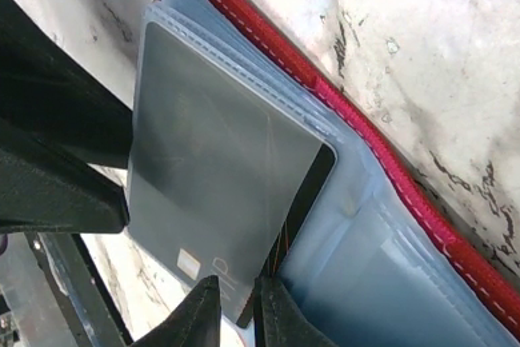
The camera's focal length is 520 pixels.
How far forward of the tool tip is the grey credit card, along the tool axis (inches)?
Answer: 0.5 inches.
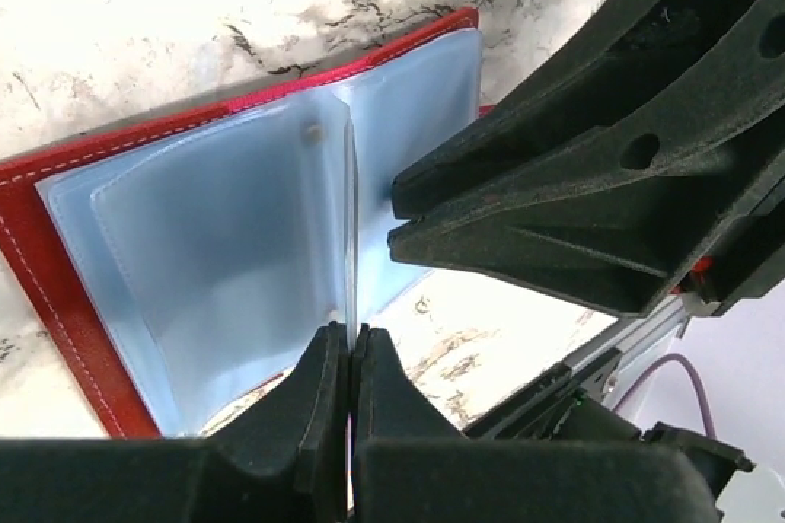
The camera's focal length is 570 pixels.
How far forward of the tool tip is the card holder at <204, 238>, along the tool axis (inches)?
Answer: 1.0 inches.
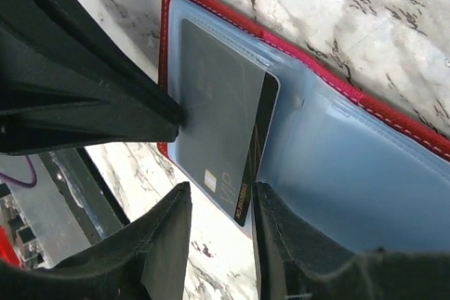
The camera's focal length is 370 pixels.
How far forward of the tool tip is the grey credit card, along the tool axis (inches)?
Answer: 1.1 inches.
